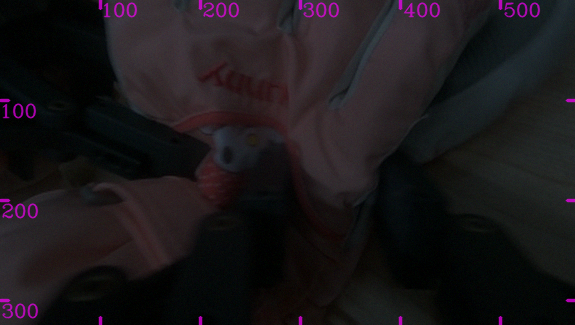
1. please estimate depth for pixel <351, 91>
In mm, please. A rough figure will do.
Close to 80mm.
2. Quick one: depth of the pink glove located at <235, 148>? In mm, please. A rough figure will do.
Estimated at 91mm.
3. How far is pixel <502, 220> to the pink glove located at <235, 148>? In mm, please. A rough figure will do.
Looks like 85mm.
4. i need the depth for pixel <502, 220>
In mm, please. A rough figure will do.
Somewhere near 100mm.
